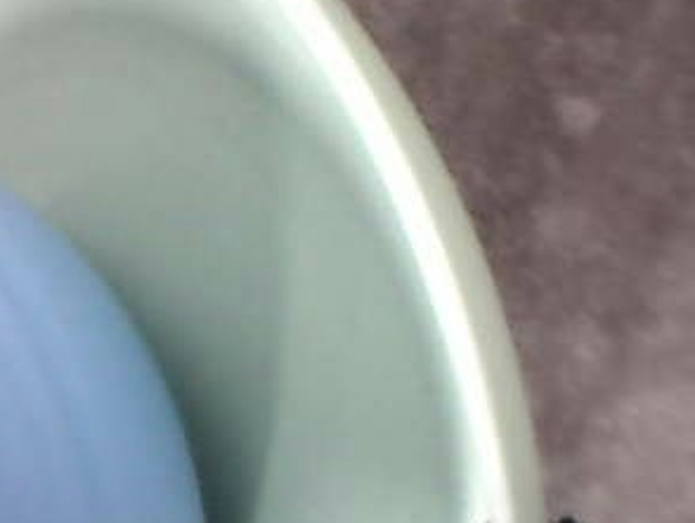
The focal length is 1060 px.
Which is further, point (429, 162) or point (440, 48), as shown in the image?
point (440, 48)

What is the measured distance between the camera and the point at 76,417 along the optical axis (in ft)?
0.52

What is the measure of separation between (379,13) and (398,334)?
0.279 feet

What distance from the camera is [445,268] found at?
0.13 metres

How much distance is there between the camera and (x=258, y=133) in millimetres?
167

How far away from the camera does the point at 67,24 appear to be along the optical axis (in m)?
0.19

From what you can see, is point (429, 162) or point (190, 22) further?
point (190, 22)

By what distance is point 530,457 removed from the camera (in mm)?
129

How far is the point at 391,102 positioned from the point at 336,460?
6.1 cm

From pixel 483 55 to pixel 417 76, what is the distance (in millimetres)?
15

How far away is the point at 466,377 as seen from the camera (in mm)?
127

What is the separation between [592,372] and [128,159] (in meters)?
0.09

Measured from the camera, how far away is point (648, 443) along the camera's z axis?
175 millimetres

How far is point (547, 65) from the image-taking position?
0.19 m

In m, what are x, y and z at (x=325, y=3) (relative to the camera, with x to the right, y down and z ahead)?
(-0.003, -0.033, 0.139)

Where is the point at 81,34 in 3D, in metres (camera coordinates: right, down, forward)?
(-0.042, -0.037, 0.186)

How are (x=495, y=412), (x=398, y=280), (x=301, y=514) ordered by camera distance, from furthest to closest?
(x=301, y=514) → (x=398, y=280) → (x=495, y=412)
